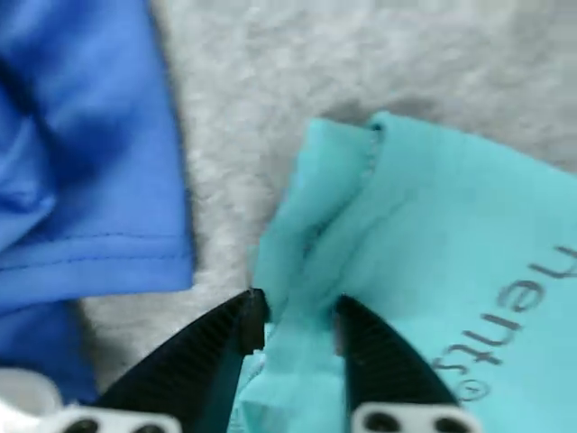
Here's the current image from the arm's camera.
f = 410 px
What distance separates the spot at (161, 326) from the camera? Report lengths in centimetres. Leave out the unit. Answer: 12.1
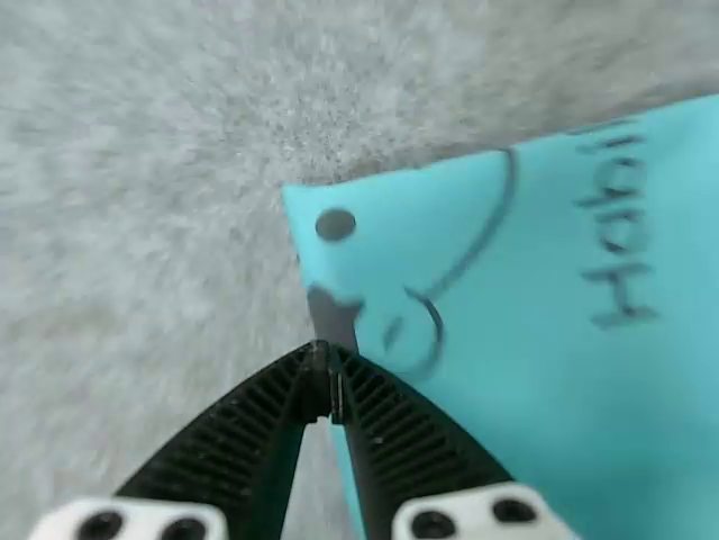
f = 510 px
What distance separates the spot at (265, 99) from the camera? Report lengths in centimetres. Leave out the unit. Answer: 15.4
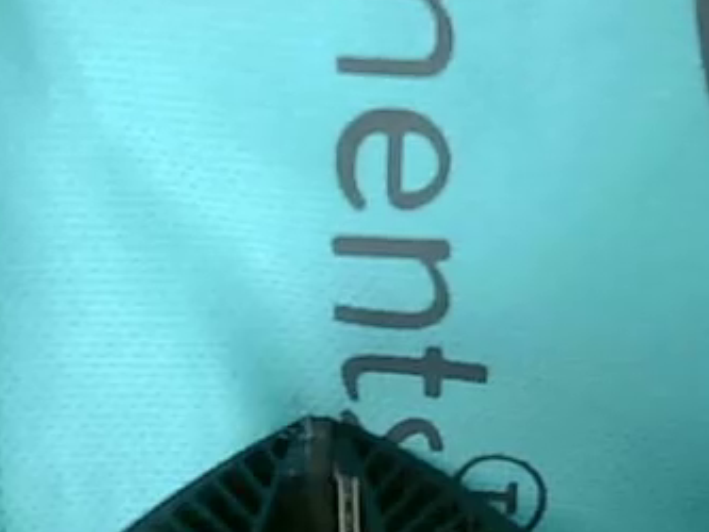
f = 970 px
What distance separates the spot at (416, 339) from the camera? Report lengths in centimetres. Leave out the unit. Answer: 11.3
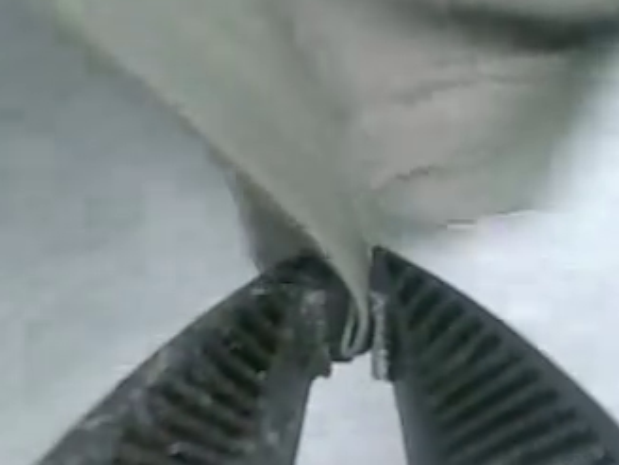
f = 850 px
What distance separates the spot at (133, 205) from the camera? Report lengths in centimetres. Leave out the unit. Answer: 23.5
